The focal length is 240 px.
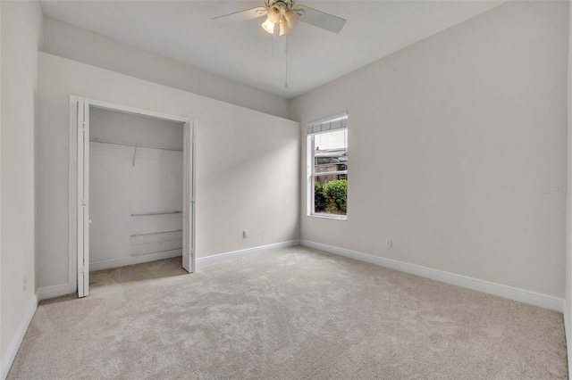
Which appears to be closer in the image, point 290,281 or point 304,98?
point 290,281

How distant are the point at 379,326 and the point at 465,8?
336 centimetres

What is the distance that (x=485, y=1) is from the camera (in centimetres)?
252

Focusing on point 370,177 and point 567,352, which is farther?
point 370,177

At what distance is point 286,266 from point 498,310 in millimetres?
2389

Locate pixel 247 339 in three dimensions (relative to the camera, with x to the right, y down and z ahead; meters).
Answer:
(-0.30, 1.15, 1.86)

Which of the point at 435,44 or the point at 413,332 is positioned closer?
the point at 413,332

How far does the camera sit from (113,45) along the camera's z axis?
325cm

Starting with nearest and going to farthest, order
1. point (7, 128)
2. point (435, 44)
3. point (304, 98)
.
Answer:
point (7, 128)
point (435, 44)
point (304, 98)

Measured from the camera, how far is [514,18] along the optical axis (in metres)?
2.49

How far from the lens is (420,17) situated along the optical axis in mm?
2738

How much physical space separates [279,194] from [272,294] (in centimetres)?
224

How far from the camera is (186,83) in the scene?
386cm

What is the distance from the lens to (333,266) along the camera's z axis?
3592mm

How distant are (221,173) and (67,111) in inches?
74.6

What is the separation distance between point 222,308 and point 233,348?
2.10 feet

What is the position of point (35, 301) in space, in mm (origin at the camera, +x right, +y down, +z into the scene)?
(-2346, 1050, 2271)

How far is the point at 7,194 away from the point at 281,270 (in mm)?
2772

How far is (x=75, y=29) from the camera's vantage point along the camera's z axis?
3.00 meters

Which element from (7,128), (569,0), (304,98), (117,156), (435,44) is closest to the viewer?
(7,128)

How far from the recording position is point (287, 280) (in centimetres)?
306

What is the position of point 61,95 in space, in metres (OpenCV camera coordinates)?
(-2.41, -1.02, 2.61)

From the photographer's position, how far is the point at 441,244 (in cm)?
300
